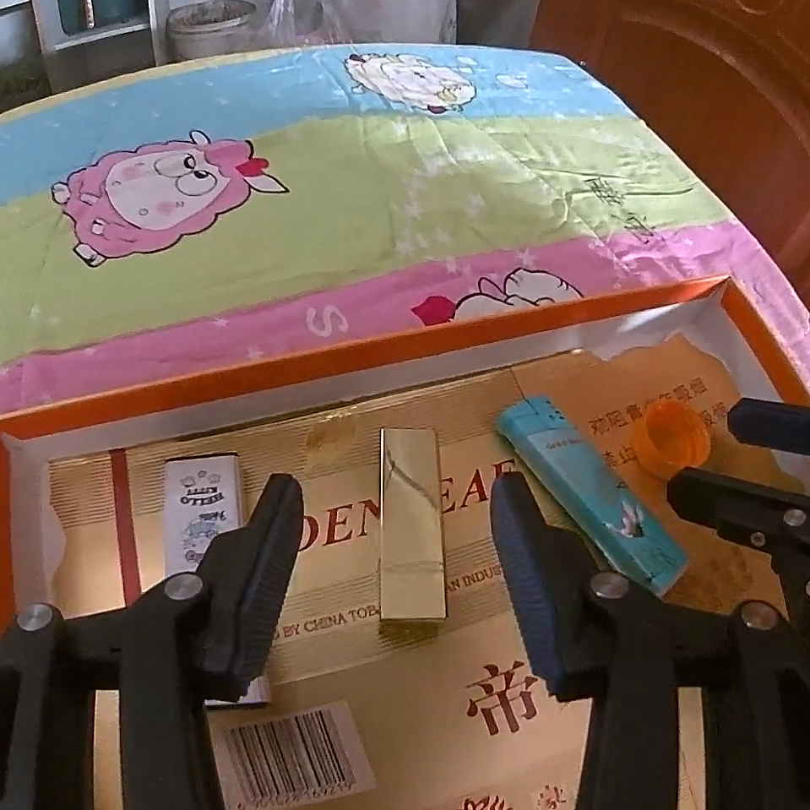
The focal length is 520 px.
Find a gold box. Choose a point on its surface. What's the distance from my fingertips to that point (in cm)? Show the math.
Where the fingertips would meet: pixel (399, 487), depth ≈ 13.1 cm
Gold box: pixel (409, 523), depth ≈ 13.9 cm
Ahead = object depth − fingertip depth = 13.9 − 13.1 = 0.8 cm
Right of the fingertips ≈ 0.3 cm
Down from the fingertips ≈ 1.3 cm
Total distance = √(ahead² + right² + down²) = √(0.8² + 0.3² + 1.3²) = 1.6 cm
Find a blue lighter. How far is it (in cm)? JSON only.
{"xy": [591, 497], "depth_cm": 15.5}
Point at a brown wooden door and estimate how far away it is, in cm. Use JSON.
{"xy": [785, 15], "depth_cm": 35.9}
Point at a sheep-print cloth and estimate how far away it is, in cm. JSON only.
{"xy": [321, 168], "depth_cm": 26.3}
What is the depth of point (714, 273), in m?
0.258
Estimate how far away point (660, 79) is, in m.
0.580
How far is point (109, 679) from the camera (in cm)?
6.3
